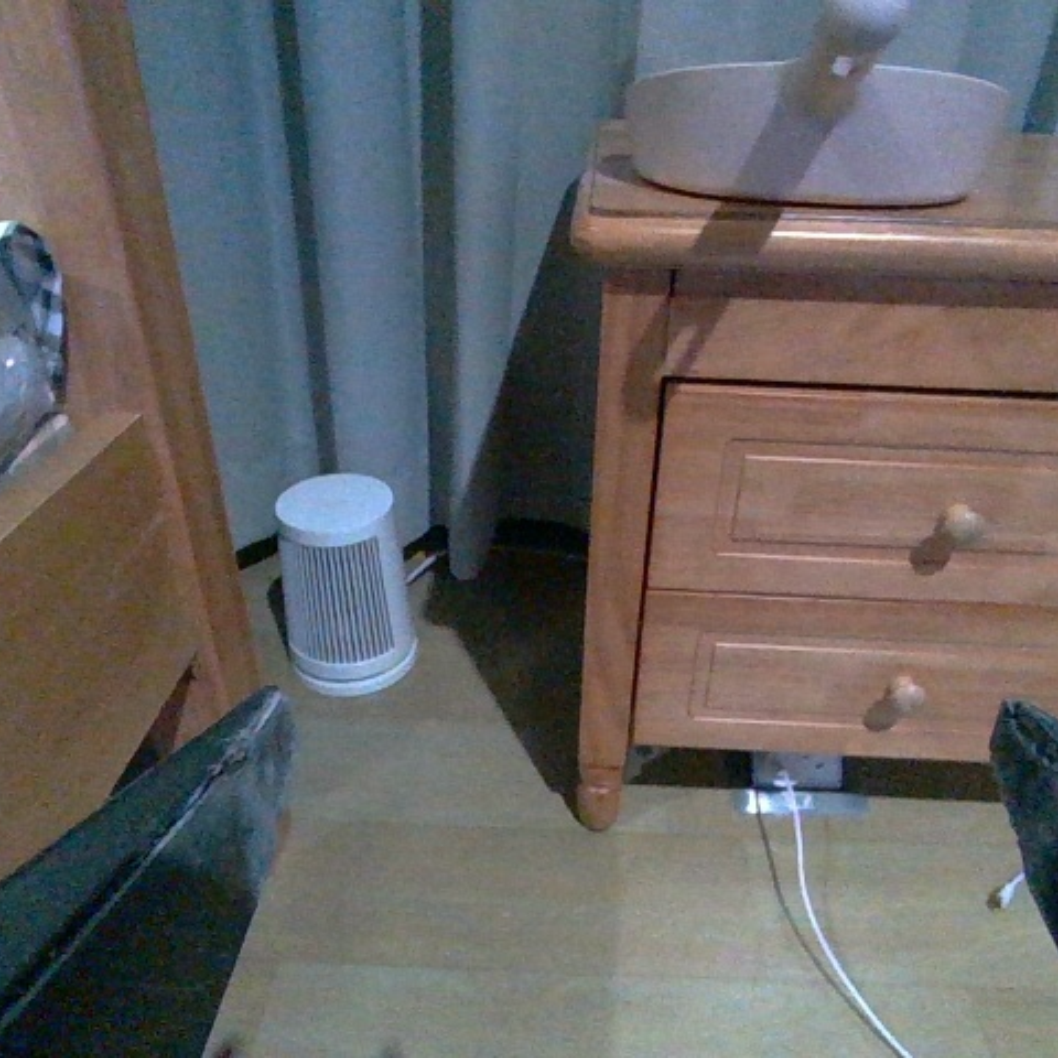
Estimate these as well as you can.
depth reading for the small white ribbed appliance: 32.7 inches
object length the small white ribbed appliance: 8.6 inches
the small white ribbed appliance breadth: 5.0 inches
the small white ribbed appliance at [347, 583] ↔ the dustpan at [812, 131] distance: 22.4 inches
